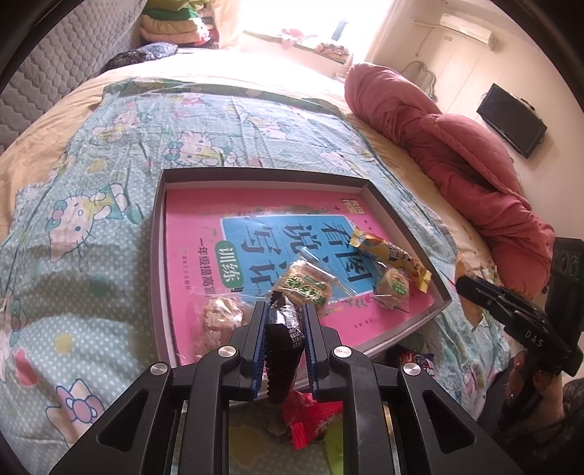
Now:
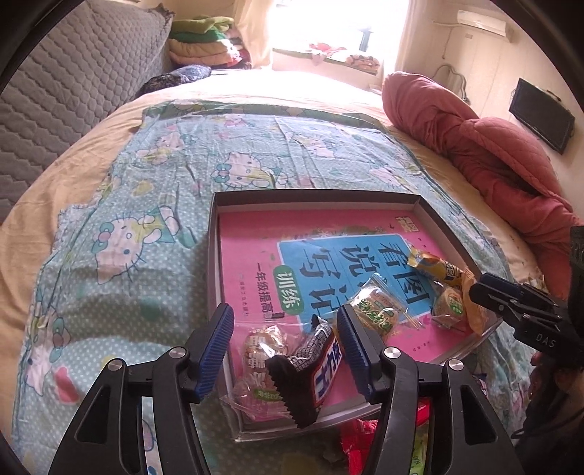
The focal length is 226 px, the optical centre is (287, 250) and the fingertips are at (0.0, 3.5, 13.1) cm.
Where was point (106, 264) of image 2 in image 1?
[59, 241]
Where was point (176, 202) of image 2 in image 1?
[127, 179]
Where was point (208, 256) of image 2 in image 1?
[153, 232]
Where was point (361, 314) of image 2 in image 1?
[292, 292]
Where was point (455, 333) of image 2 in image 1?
[398, 312]
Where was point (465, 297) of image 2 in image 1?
[411, 279]
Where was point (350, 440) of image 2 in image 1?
[291, 412]
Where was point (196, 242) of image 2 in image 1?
[143, 218]
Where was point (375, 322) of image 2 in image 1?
[307, 298]
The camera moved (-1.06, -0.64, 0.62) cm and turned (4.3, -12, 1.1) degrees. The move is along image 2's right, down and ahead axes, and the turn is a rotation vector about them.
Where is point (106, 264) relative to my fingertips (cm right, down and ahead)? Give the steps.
Match in image 1: (59, 241)
Lens distortion: too large to triangulate
Depth by eye ≈ 16.6 cm
Right of the camera ≈ -17.4 cm
Down from the camera ≈ 1.3 cm
From the fingertips = (right, down, depth) - fingertips = (-17.4, 1.3, 16.6) - (0.0, 3.5, 13.1) = (-17.4, -2.2, 3.5) cm
If I closed now, would that point be between the fingertips? no
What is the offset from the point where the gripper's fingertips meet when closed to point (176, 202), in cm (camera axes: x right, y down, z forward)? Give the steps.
Match in image 1: (127, 179)
Lens distortion: too large to triangulate
Depth by eye ≈ 25.0 cm
Right of the camera ≈ -13.7 cm
Down from the camera ≈ -5.9 cm
From the fingertips = (right, down, depth) - fingertips = (-13.7, -5.9, 25.0) - (0.0, 3.5, 13.1) = (-13.7, -9.4, 11.9) cm
If I closed now, would that point be between the fingertips? no
